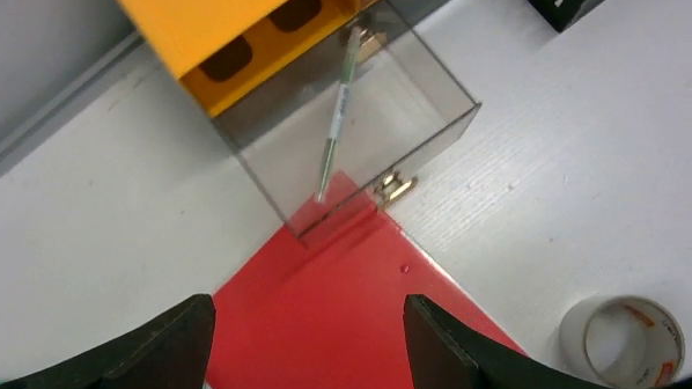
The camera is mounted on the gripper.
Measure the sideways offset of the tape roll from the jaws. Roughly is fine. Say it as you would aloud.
right eleven inches

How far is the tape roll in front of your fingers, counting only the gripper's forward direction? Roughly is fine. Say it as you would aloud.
five inches

